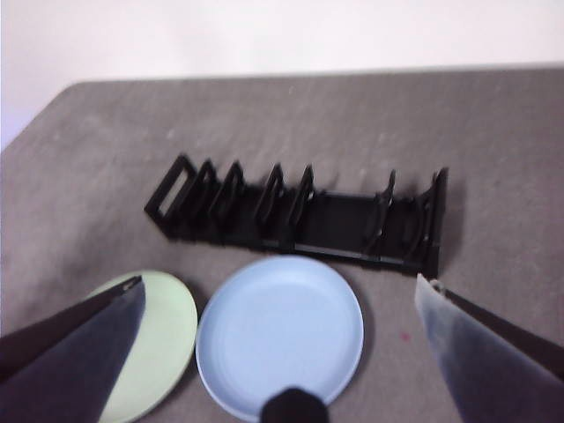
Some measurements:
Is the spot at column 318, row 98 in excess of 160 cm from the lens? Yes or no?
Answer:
no
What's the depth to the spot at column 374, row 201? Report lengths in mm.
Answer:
~559 mm
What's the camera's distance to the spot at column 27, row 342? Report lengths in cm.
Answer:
~8.4 cm
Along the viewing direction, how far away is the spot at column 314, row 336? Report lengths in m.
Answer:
~0.478 m
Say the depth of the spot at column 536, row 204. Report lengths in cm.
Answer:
~51.9 cm
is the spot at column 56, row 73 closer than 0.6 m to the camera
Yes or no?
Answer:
no
